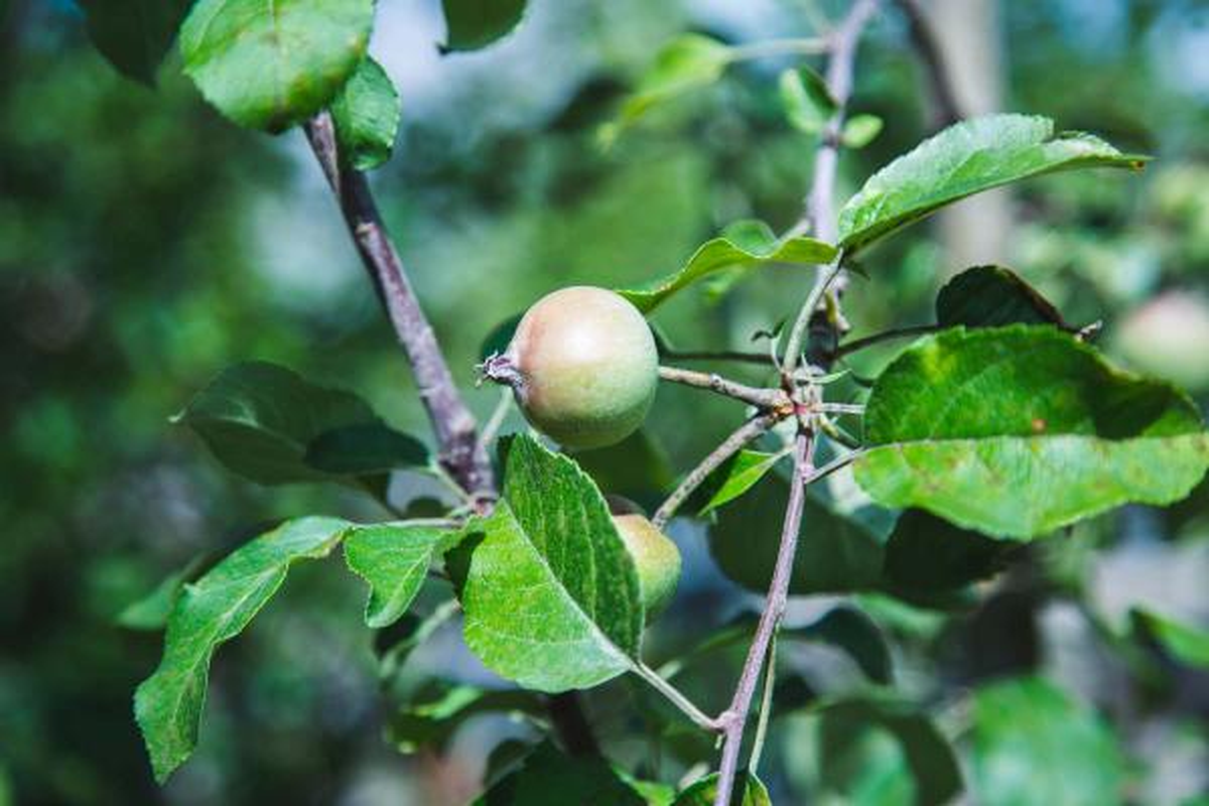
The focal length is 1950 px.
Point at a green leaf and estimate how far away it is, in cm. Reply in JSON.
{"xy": [966, 172], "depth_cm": 37.3}
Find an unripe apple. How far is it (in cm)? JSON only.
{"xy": [581, 367], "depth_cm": 37.5}
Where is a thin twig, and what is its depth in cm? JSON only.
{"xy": [426, 365], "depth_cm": 43.0}
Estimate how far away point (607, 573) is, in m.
0.362
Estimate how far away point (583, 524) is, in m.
0.361
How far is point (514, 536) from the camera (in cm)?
38.0
